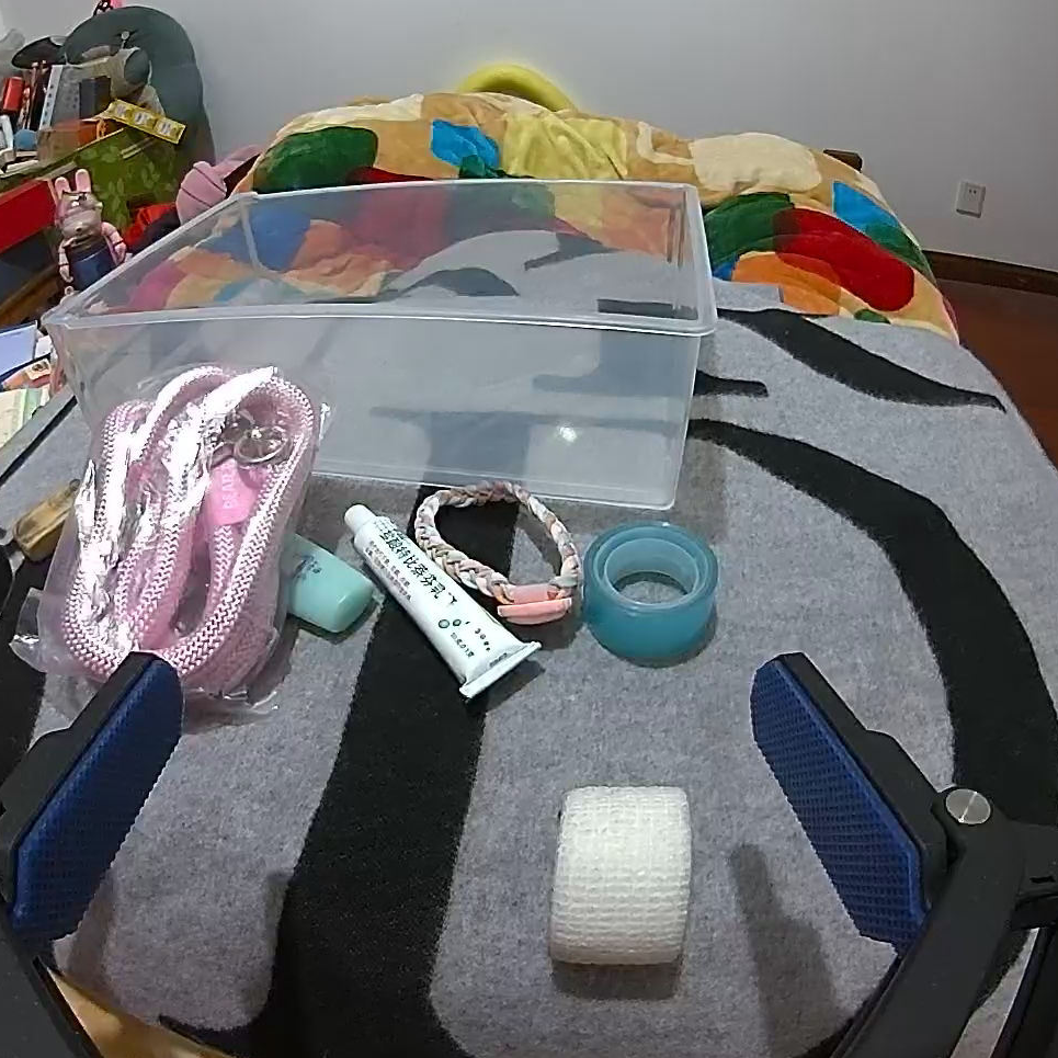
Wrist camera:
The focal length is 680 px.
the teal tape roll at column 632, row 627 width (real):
4 centimeters
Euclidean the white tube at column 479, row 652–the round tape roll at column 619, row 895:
9 centimeters
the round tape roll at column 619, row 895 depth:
10 centimeters
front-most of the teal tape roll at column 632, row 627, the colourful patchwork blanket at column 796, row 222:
the teal tape roll
